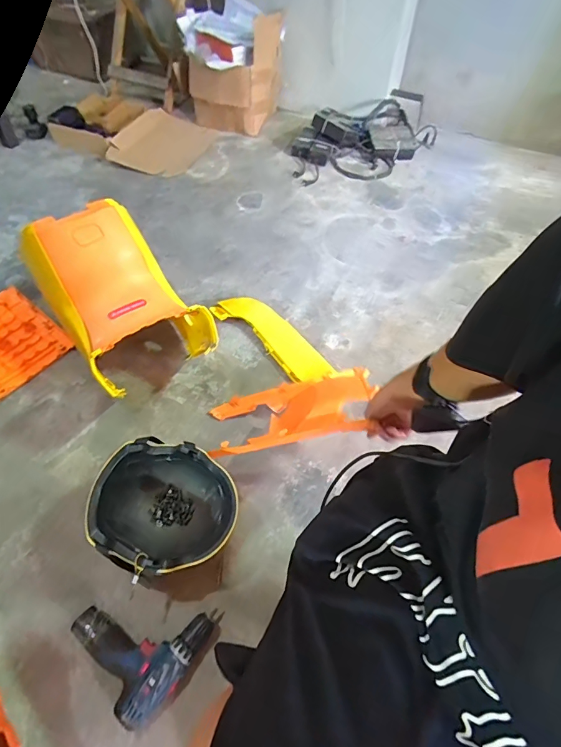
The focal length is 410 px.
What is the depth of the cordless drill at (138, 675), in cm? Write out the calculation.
Endpoints: (70, 628), (216, 628)
Physical span ≈ 25.0 cm
Span in the image = 216 - 70 = 146 px
Distance from the camera = focal length * physical span / span in the image = 410 * 25.0 / 146 = 70.2 cm
